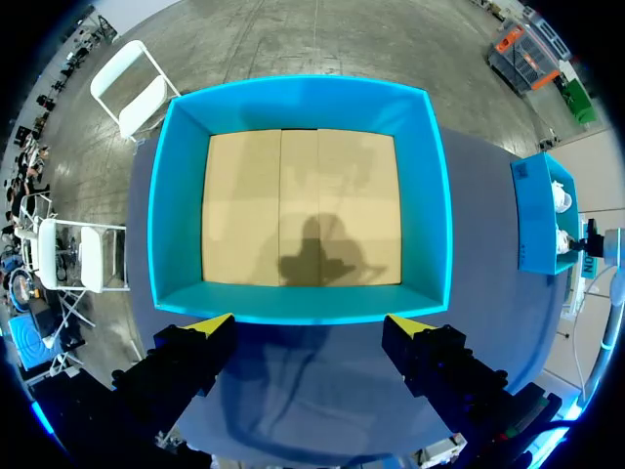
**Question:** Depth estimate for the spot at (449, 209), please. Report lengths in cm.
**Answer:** 20.5 centimetres.

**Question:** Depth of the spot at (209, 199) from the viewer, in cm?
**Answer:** 33.5 centimetres.

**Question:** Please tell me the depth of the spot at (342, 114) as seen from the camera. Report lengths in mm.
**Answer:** 287 millimetres.

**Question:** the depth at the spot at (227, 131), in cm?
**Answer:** 32.8 centimetres.

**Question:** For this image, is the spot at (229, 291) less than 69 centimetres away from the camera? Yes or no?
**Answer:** Yes.

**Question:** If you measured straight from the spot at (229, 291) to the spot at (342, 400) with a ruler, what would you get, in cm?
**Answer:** 33.5 centimetres.

